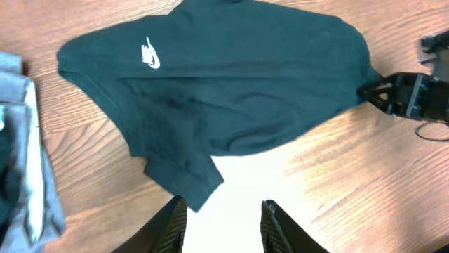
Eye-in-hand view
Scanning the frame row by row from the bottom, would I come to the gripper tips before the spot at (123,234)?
No
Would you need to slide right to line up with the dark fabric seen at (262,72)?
Yes
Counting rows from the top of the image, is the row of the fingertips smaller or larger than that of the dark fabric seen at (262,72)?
Larger
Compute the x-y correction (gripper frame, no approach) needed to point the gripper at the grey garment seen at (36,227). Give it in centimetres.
left 26.0 and down 18.9
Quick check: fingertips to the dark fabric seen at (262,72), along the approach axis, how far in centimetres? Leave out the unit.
33.6
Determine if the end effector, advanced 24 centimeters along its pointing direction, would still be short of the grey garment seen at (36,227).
No
